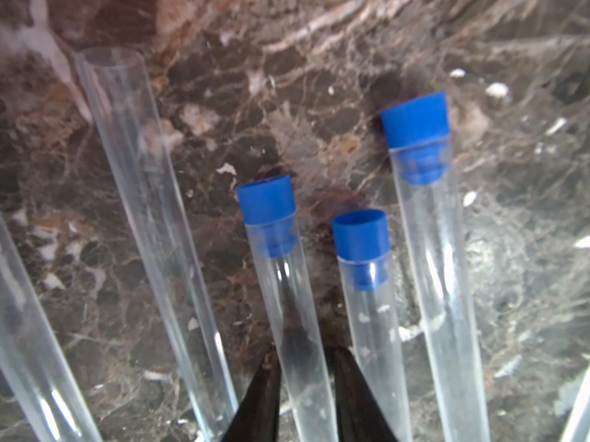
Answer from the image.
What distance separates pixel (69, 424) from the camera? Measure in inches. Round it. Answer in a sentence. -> Along the camera's viewing axis, pixel (69, 424) is 4 inches out.
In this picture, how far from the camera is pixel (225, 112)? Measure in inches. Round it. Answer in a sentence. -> Relative to the camera, pixel (225, 112) sits at a depth of 3 inches.
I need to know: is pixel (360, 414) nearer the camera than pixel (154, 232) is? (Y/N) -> Y
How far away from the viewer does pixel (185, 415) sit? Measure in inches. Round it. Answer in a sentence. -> Looking through the camera, pixel (185, 415) is about 4 inches away.
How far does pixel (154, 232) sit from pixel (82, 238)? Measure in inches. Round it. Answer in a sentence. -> The real-world distance between pixel (82, 238) and pixel (154, 232) is approximately 1 inch.
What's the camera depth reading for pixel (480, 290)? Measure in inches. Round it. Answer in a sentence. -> Pixel (480, 290) appears at a camera distance of 3 inches.
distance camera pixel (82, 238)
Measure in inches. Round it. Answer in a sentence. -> In camera coordinates, pixel (82, 238) has a depth of 4 inches.
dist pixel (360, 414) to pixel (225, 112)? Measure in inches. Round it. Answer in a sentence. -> Pixel (225, 112) lies at a distance from pixel (360, 414) of about 3 inches.
